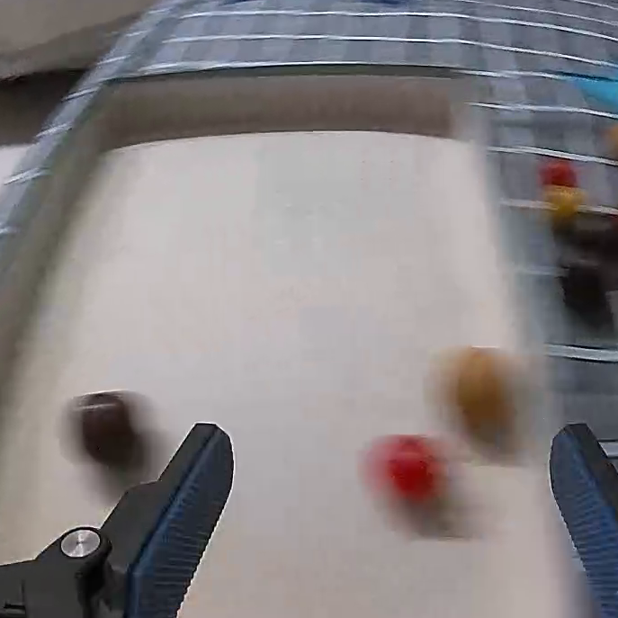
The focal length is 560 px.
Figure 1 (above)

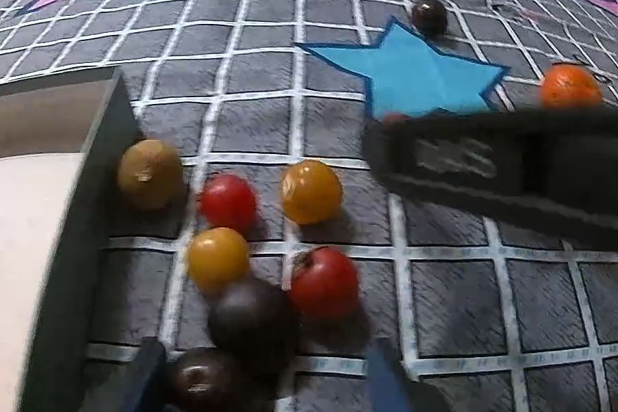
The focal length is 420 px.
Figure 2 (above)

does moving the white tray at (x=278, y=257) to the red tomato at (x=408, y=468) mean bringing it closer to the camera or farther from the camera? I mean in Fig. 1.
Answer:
closer
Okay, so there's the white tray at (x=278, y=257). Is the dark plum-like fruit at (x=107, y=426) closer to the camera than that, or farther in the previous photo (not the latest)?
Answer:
closer
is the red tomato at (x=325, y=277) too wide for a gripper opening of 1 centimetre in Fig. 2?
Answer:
yes
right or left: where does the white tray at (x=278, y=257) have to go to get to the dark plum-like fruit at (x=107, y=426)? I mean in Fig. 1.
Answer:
left
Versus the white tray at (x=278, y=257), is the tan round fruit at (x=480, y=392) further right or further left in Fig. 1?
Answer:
right
